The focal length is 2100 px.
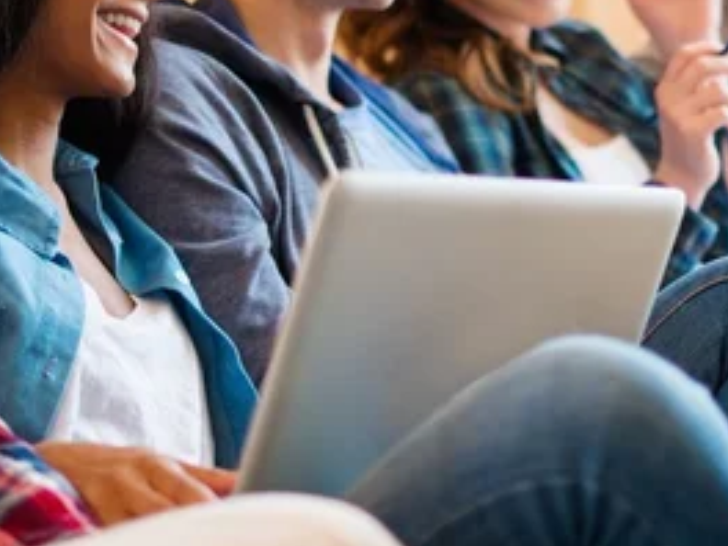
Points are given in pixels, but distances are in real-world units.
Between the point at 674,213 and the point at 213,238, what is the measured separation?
54cm

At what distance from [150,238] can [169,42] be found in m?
0.31

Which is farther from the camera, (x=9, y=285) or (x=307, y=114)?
(x=307, y=114)

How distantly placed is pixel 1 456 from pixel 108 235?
409mm

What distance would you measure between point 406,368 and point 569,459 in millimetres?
146

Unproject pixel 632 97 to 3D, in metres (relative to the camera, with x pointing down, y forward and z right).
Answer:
(-0.20, 2.38, 0.31)

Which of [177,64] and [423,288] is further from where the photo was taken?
[177,64]

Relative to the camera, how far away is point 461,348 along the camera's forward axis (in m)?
1.22

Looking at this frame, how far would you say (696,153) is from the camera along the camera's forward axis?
2212mm

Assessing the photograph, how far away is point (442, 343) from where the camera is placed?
1.21 metres

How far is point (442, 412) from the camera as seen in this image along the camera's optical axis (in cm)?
113

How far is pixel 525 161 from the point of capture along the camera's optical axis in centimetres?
230

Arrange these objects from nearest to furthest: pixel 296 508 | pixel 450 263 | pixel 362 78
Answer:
pixel 296 508 → pixel 450 263 → pixel 362 78

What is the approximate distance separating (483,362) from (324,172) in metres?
0.71

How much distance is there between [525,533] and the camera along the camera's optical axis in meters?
1.09

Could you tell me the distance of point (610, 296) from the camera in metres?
1.28

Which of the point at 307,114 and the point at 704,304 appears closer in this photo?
the point at 704,304

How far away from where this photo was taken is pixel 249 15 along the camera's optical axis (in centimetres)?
202

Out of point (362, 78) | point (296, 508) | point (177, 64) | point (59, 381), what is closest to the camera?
point (296, 508)

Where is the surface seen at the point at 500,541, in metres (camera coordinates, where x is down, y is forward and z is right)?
(0.14, 1.10, 0.07)

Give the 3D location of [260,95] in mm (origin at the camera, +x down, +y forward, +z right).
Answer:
(-163, 1923, -95)

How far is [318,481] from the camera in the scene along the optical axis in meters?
1.17

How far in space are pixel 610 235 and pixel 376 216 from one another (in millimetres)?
212
